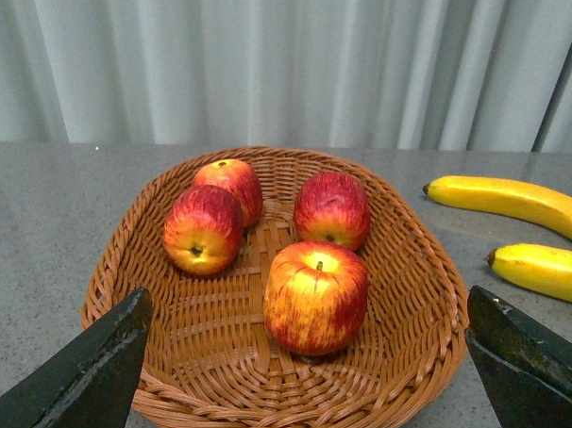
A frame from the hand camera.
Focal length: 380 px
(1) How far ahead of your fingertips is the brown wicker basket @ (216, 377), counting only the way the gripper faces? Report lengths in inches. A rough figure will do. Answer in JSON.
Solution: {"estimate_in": 3}
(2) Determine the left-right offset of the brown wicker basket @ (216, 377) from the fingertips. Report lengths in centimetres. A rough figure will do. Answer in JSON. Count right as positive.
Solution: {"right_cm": -4}
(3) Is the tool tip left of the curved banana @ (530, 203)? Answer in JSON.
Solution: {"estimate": true}
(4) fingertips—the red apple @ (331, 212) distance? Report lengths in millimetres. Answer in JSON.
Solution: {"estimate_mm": 219}
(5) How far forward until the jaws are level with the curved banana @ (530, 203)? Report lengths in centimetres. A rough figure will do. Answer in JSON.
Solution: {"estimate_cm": 30}
